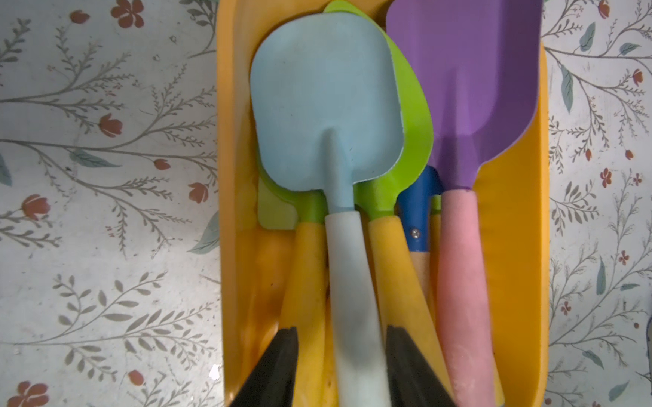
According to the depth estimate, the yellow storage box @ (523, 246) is 138 mm from the camera.
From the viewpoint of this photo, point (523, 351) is 138 mm away.
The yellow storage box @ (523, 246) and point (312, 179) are 124 mm apart.
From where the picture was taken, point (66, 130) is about 140 mm away.
